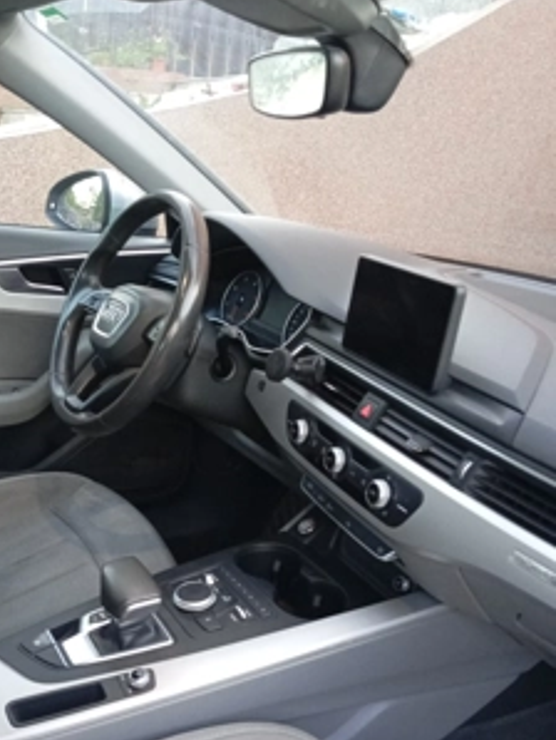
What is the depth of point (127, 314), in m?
1.123
